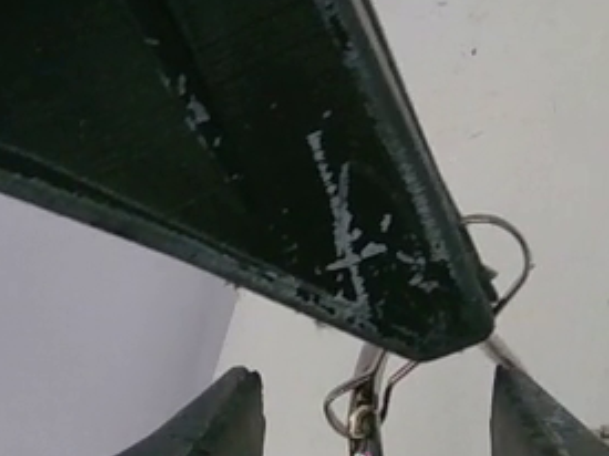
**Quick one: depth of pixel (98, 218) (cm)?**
11.7 cm

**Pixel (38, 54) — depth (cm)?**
11.5 cm

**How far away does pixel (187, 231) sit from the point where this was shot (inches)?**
4.7 in

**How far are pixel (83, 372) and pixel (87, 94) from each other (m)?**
0.668 m

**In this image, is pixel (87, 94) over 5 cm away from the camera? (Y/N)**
Y

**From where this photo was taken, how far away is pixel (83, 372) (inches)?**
29.5 in

